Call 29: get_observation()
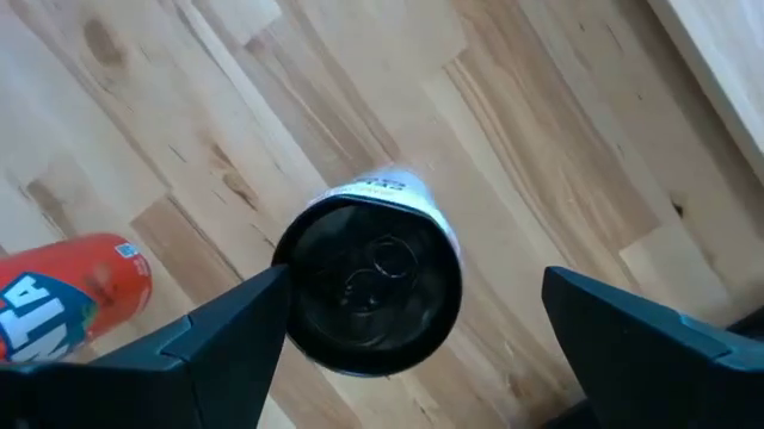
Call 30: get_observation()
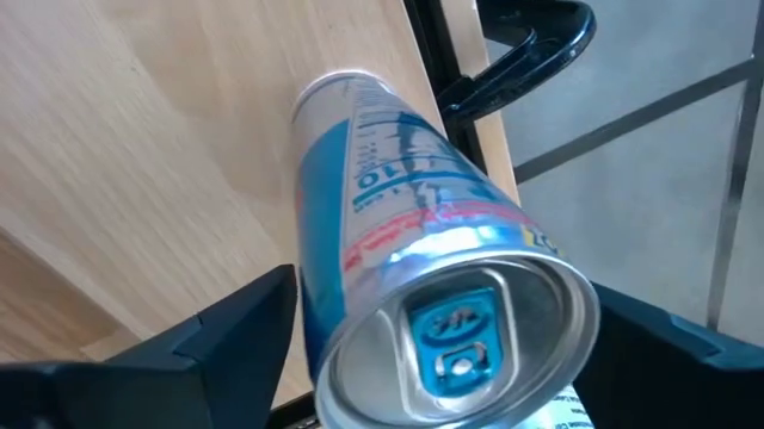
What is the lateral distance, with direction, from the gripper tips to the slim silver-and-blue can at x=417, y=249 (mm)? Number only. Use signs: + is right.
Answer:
-6
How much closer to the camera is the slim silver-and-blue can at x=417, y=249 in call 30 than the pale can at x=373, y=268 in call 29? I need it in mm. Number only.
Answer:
55
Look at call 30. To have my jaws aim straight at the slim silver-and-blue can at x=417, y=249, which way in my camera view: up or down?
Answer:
up
